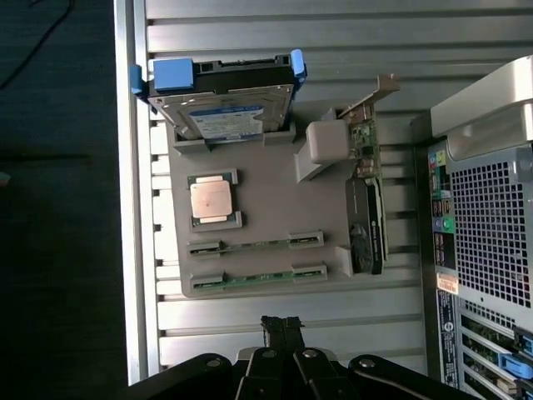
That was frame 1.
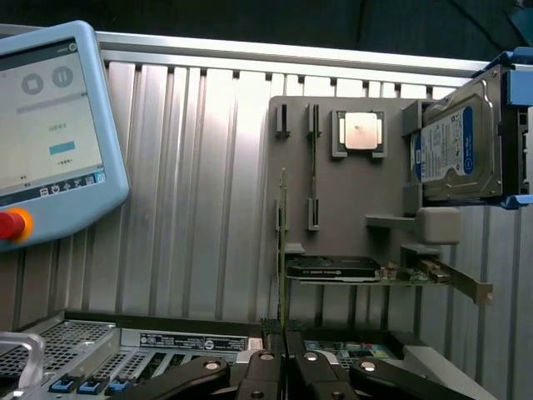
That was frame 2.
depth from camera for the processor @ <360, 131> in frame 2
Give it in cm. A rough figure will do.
About 38 cm

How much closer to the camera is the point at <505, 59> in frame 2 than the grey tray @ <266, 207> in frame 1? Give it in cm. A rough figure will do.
12 cm

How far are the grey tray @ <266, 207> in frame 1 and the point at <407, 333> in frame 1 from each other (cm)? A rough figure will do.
About 22 cm

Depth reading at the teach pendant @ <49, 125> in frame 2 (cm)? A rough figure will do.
About 36 cm

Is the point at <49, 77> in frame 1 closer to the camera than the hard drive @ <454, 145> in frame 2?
No

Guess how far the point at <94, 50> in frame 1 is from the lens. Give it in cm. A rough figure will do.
About 122 cm

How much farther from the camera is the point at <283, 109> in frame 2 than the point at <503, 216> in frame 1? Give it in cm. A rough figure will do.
12 cm

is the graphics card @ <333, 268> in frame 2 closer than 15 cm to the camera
No

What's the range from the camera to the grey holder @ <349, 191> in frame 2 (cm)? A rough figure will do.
About 39 cm

